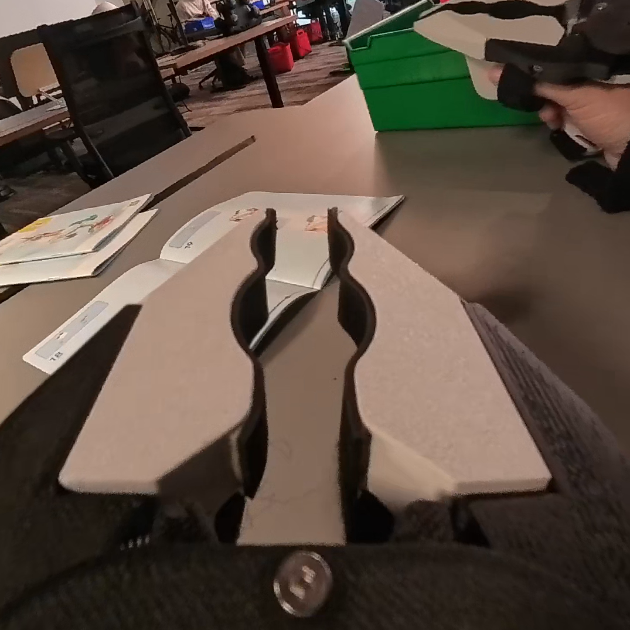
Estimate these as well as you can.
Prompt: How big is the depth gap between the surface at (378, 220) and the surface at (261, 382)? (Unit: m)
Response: 0.263 m farther.

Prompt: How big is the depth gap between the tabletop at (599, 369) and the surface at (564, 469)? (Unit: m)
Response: 0.135 m farther.

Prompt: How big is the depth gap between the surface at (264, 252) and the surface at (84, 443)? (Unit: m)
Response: 0.048 m farther.

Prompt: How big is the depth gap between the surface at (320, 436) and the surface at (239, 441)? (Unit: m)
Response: 0.142 m farther.

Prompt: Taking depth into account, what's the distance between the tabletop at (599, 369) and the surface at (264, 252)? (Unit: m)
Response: approx 0.162 m

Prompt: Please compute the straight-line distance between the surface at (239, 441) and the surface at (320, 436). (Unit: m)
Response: My estimate is 0.147 m.

